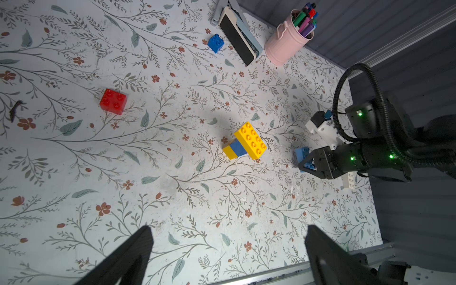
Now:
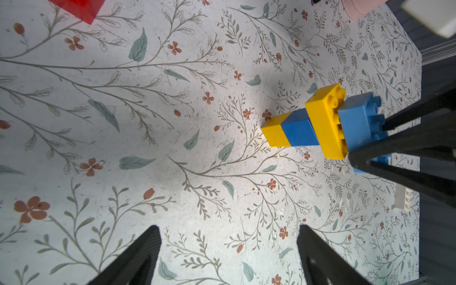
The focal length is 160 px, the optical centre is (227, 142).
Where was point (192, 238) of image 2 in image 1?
[186, 219]
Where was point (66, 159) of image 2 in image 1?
[116, 182]
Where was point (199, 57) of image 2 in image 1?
[177, 116]
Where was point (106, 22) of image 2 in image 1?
[128, 112]
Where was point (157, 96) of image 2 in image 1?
[157, 142]
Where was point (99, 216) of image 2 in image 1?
[134, 210]
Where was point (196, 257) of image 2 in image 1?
[190, 230]
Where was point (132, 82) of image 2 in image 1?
[143, 138]
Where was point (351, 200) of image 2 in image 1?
[301, 186]
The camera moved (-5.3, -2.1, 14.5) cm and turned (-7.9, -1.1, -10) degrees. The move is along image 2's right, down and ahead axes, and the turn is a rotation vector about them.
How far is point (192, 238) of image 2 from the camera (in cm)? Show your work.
Match in image 1: (186, 219)
Lens distortion: small, but non-square pixels can throw off triangulation
Depth by eye ≈ 18.1 cm
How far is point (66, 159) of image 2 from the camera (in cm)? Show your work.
Match in image 1: (116, 182)
Lens distortion: small
With the camera's turn undone = (116, 182) rotated by (7.9, 1.1, 10) degrees = (119, 140)
Parallax in x = 119 − 66 = 53 px
Pixels from centre = 119 − 227 = -108 px
Depth = (focal length × move right − pixels from centre × move ahead) / parallax = (160 × (-5.3) − (-108) × 14.5) / 53 = (-848 − (-1566)) / 53 = 718 / 53 = 13.5 cm
